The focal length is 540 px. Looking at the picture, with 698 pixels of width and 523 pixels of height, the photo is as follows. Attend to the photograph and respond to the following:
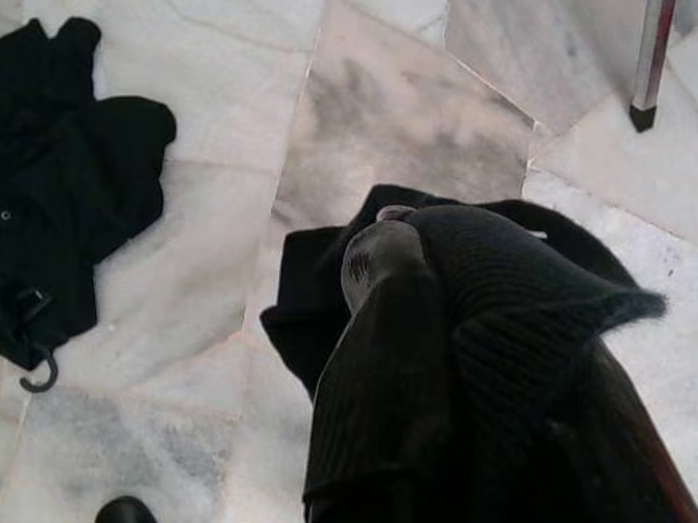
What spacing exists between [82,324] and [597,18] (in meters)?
0.799

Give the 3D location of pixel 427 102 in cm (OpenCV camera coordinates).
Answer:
(10.7, -21.6, 72.9)

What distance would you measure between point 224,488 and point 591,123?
0.655m

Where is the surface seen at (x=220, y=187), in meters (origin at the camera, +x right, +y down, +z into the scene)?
(-0.168, -0.097, 0.715)

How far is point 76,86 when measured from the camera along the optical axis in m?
0.743

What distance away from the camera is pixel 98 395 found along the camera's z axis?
2.185 feet

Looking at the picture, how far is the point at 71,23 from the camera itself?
77.4cm

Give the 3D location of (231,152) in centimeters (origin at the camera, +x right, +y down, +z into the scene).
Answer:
(-15.6, -14.5, 72.6)

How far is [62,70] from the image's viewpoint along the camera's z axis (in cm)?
74.9

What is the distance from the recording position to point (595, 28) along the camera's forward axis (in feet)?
2.428

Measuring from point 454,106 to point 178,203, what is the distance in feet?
1.277

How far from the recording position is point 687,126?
711 millimetres

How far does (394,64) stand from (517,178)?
0.229 m

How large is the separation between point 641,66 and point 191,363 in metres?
0.670

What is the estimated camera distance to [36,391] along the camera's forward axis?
0.671 m

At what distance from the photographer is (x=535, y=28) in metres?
0.744

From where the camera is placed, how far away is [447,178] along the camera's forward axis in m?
0.707

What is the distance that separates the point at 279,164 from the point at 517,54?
0.359 meters
